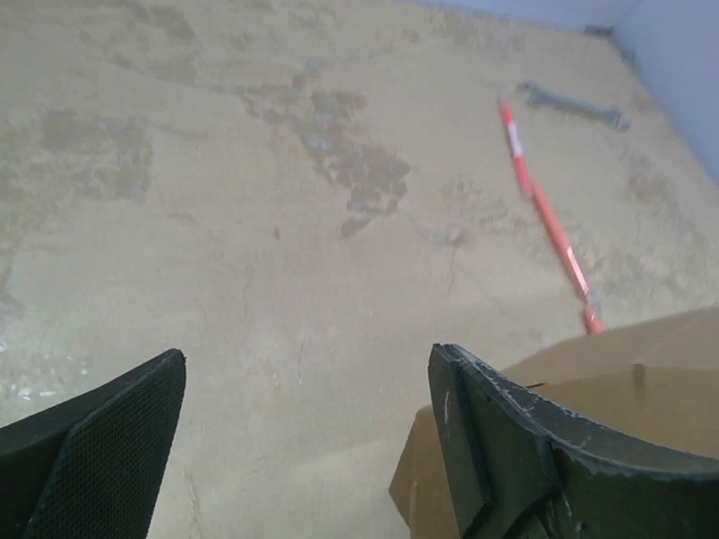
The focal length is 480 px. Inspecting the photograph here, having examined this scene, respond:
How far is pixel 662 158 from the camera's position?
25.55 inches

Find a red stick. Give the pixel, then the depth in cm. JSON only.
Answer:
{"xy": [548, 220], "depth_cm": 48.2}

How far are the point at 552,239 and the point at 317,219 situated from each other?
0.793ft

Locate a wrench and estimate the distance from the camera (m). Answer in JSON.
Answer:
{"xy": [574, 107], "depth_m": 0.624}

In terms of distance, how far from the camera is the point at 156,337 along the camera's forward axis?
0.953 ft

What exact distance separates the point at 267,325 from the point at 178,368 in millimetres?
192

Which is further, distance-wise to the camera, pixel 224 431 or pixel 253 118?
pixel 253 118

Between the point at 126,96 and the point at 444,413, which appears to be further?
the point at 126,96

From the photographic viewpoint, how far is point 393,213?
1.368 feet

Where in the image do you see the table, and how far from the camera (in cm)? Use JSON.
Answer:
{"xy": [193, 170], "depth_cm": 36.1}

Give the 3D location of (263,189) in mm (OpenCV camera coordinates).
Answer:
(-76, -63, 378)

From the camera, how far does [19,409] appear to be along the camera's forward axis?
245 millimetres

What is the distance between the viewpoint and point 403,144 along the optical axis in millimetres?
467

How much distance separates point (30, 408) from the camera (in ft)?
0.81

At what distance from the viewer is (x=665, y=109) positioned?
2.522ft

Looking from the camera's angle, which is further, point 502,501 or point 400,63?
point 400,63

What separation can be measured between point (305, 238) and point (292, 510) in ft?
0.62

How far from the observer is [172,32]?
0.43 metres

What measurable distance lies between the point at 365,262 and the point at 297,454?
15.4 cm

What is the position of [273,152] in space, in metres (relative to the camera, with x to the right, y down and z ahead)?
(-0.072, -0.098, 0.400)
